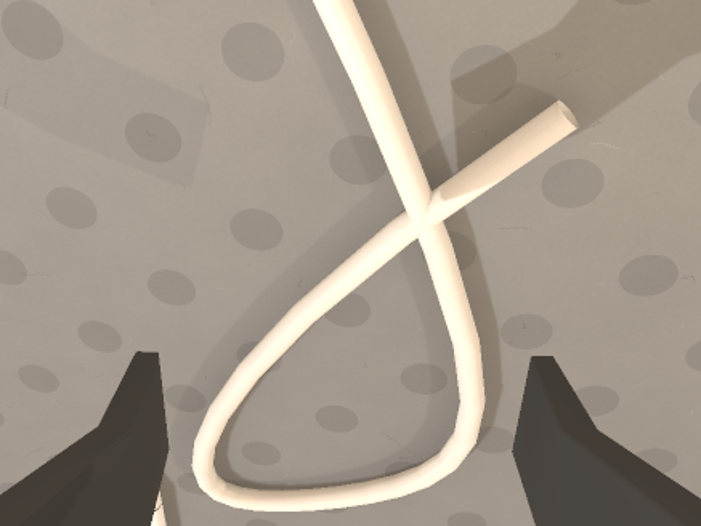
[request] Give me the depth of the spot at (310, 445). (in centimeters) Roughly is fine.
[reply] ~24 centimeters.
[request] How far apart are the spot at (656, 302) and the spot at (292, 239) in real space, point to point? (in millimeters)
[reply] ~90 millimeters.
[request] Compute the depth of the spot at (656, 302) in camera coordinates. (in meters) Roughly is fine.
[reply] ~0.18 meters.
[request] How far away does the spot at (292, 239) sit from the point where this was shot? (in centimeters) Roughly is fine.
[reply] ~18 centimeters.
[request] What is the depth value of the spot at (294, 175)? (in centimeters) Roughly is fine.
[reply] ~17 centimeters.
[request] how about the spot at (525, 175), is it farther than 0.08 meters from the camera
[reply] Yes.
